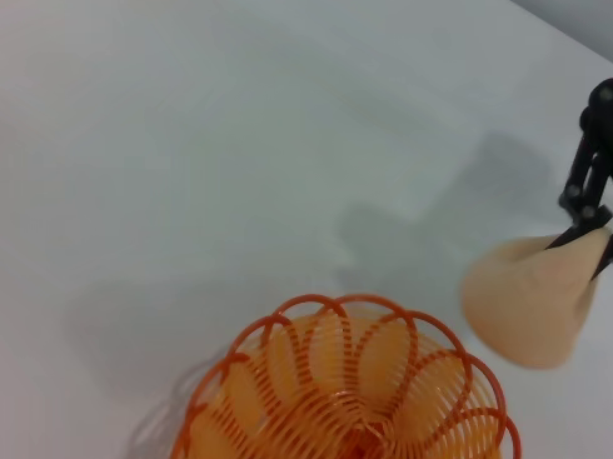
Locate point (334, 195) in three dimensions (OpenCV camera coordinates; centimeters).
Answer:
(1.8, -2.2, 48.4)

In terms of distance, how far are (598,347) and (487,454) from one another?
0.158 m

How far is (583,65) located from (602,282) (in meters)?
0.330

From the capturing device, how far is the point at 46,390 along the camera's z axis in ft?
1.051

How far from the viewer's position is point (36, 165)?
404 mm

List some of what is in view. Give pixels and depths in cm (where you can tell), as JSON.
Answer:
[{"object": "basket", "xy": [344, 423], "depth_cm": 35.1}, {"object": "pastry", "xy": [532, 298]}]

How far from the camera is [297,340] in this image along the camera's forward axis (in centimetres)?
34.9

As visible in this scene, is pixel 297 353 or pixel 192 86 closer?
pixel 297 353

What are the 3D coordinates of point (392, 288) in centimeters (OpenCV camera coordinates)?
(5.0, 3.4, 44.6)

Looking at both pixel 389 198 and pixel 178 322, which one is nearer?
pixel 178 322

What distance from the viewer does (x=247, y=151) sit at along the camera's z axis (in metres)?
0.480

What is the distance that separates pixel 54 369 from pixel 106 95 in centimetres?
19.7

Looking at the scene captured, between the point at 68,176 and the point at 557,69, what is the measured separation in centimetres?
52.2

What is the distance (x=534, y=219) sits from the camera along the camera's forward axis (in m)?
0.555

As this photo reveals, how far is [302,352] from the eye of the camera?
35.0cm

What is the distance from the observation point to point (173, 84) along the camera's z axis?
1.633ft

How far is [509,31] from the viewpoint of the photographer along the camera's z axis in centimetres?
77.0

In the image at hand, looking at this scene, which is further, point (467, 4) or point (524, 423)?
point (467, 4)
